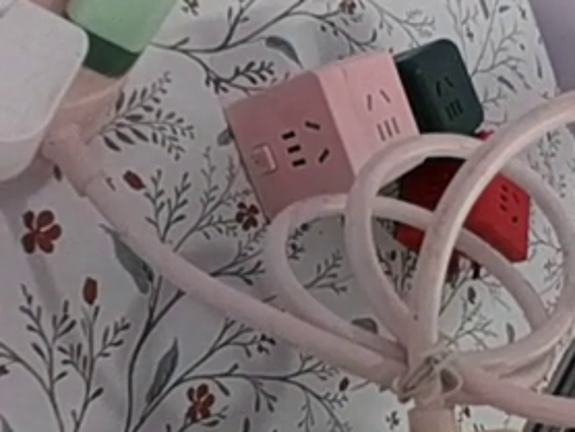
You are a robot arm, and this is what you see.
Any idea how far point <226, 430> is from point <50, 278> in centimetres?

10 centimetres

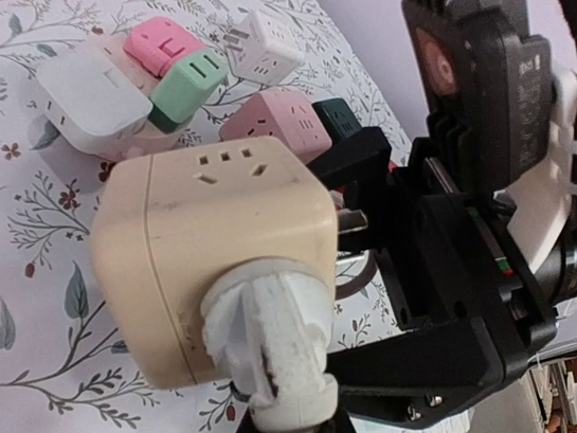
Any idea how far point <173, 17> is from point <124, 406> in centimetres?

35 centimetres

